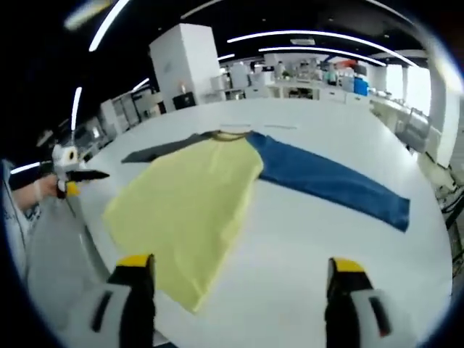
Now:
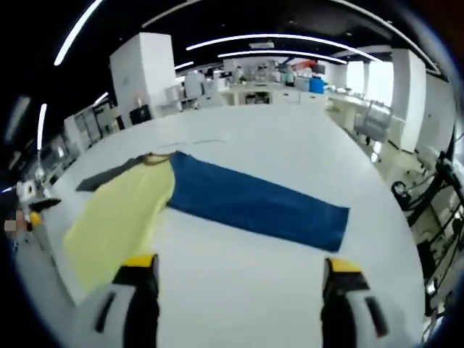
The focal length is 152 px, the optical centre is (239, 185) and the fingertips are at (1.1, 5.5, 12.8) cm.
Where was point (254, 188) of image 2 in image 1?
[337, 170]
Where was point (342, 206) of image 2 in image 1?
[404, 197]
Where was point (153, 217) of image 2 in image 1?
[249, 186]
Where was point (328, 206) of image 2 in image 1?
[395, 195]
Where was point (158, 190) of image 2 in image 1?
[241, 163]
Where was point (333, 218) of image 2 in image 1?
[400, 205]
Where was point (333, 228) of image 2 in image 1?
[401, 213]
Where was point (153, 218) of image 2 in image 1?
[249, 187]
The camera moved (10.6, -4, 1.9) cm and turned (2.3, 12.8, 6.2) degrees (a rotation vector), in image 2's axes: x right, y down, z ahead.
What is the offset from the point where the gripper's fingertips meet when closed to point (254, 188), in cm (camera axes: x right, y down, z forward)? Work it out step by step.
In image 1: (337, 170)
Lens distortion: too large to triangulate
Estimated depth ≈ 27.7 cm
Right of the camera ≈ 2.7 cm
Down from the camera ≈ 0.4 cm
From the fingertips = (right, down, depth) − fingertips = (2.7, 0.4, 27.7) − (1.1, 5.5, 12.8) = (1.6, -5.1, 14.9) cm
Between the fingers? no
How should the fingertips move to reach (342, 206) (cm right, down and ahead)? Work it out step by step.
In image 1: (404, 197)
Lens distortion: too large to triangulate
Estimated depth ≈ 20.8 cm
Right of the camera ≈ 17.1 cm
Down from the camera ≈ 3.5 cm
From the fingertips = (right, down, depth) − fingertips = (17.1, 3.5, 20.8) − (1.1, 5.5, 12.8) = (16.0, -2.0, 8.0) cm
Between the fingers? no
